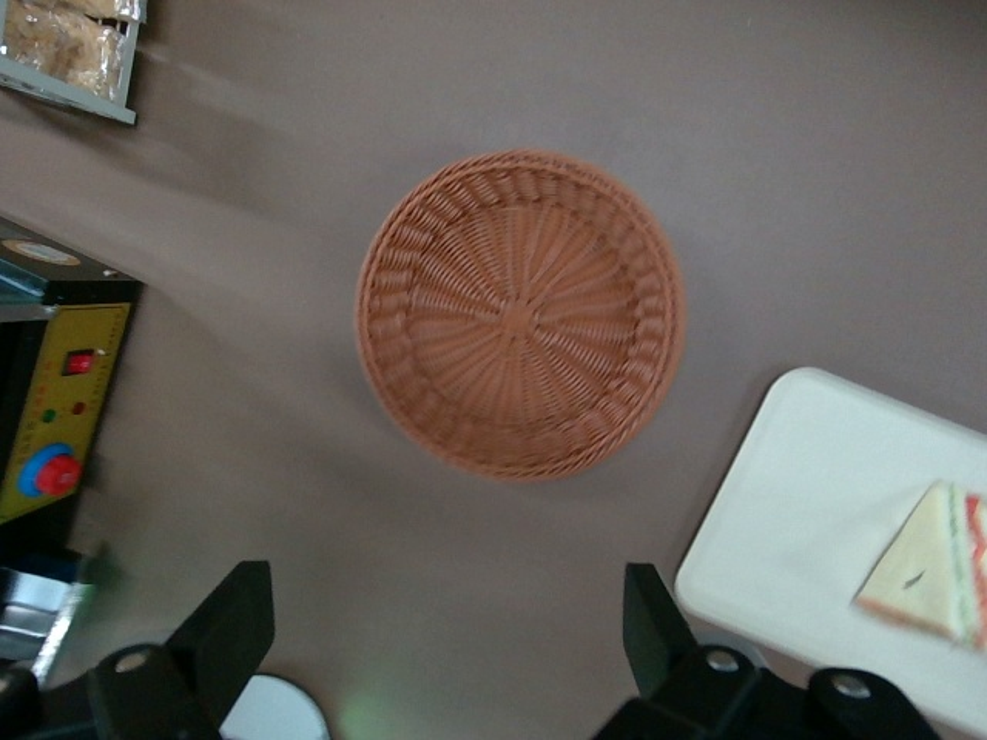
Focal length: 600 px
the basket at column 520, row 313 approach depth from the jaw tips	42.1 cm.
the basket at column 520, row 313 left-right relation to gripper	Right.
